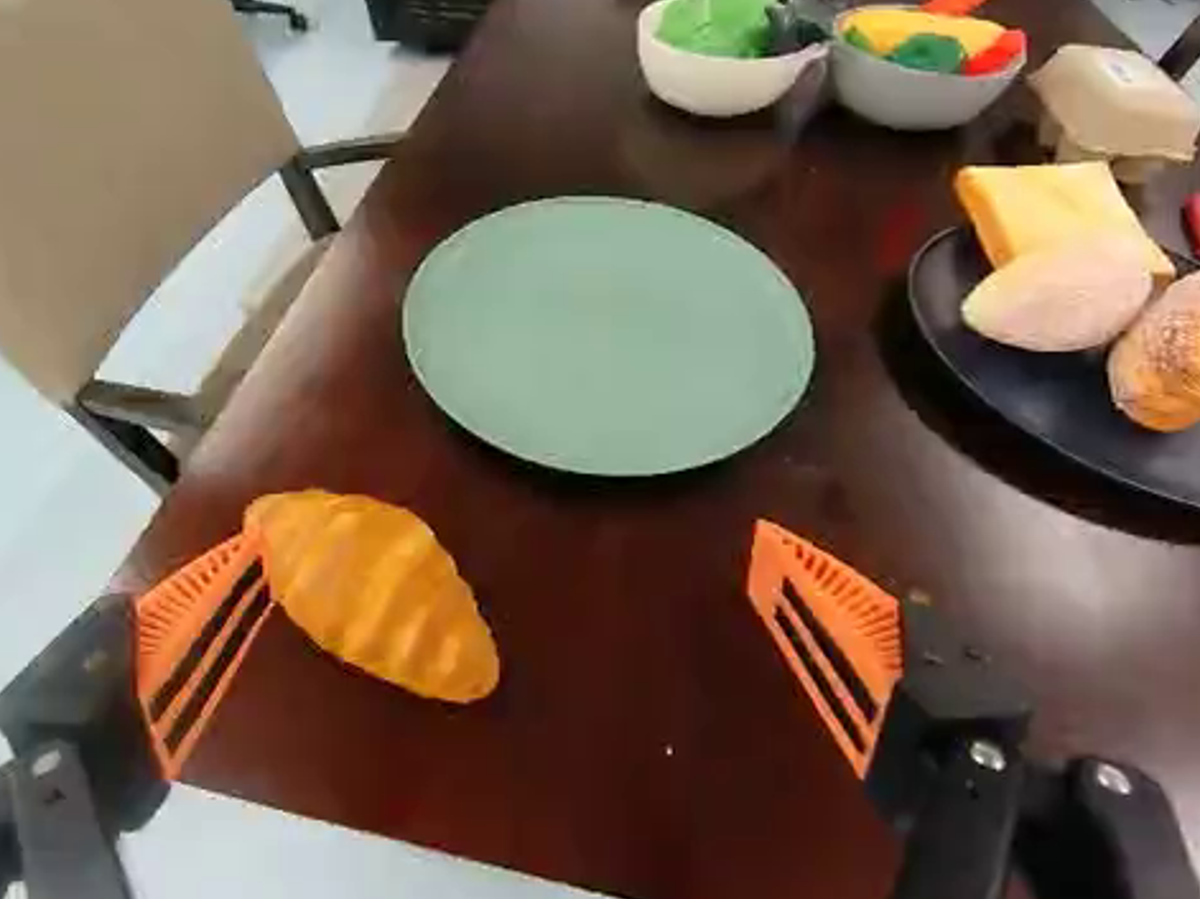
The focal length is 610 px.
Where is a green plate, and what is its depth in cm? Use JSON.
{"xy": [602, 334], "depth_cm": 39.4}
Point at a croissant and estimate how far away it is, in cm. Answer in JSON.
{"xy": [360, 571], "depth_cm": 25.2}
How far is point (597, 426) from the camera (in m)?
0.343
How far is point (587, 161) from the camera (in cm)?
54.5
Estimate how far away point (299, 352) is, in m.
0.395
